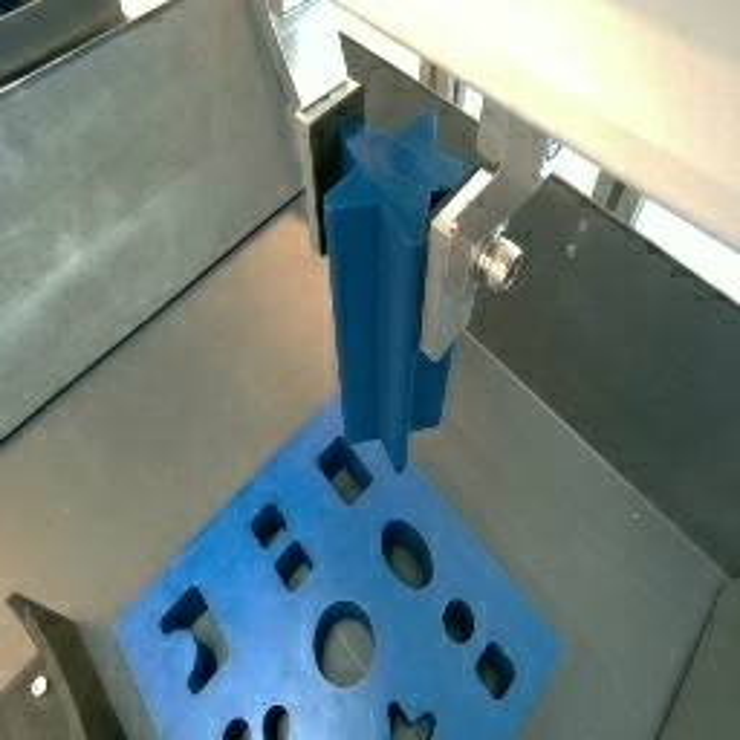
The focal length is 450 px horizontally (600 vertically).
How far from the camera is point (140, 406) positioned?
0.461m

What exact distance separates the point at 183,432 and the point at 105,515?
0.288 ft

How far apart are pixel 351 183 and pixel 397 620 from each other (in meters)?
0.263

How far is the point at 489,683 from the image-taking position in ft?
1.092

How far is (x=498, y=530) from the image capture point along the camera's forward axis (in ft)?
1.307

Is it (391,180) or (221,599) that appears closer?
(391,180)

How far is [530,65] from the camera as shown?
0.254ft

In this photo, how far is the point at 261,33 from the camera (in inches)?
19.68

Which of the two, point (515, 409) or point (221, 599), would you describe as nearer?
point (221, 599)

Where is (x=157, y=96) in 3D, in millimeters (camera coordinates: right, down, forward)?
(-206, -207, 452)

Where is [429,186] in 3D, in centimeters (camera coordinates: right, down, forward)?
(1.8, -3.7, 12.2)

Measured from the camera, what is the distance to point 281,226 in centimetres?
56.7

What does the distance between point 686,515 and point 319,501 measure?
31.3cm

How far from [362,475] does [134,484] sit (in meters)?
0.220

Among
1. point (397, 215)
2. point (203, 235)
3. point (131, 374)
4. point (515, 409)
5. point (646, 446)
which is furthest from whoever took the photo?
point (203, 235)

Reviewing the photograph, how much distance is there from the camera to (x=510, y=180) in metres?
0.109

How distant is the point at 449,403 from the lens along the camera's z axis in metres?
0.453

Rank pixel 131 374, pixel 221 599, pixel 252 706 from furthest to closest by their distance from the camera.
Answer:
1. pixel 131 374
2. pixel 221 599
3. pixel 252 706

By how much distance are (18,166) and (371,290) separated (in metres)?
0.417

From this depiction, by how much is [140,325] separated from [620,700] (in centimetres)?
52.8

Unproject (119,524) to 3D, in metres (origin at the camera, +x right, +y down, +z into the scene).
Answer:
(-0.220, 0.106, 0.408)

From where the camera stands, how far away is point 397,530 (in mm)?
366

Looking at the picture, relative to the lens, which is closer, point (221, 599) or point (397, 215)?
point (397, 215)
